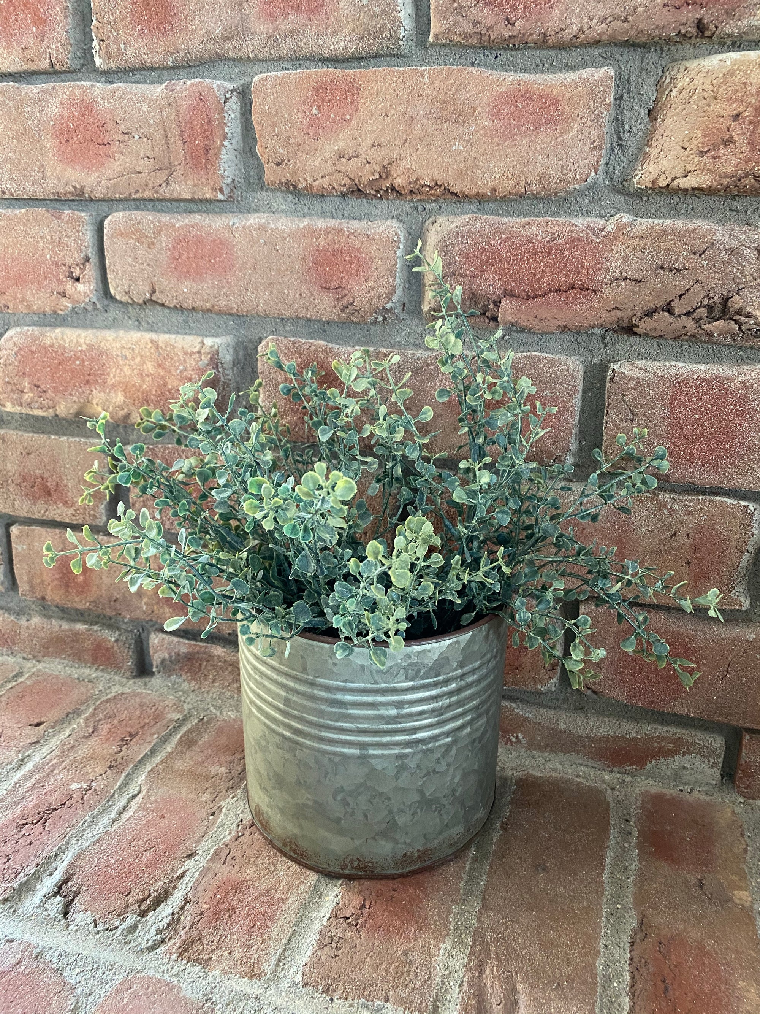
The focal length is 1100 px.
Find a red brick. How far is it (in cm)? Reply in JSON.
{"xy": [430, 131], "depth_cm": 60.1}
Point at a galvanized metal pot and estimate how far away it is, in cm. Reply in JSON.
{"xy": [374, 748], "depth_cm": 56.2}
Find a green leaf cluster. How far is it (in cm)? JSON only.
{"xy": [384, 511], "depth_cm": 61.4}
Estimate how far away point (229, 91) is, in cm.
63.1
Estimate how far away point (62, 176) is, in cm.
67.9
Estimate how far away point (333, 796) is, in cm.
57.5
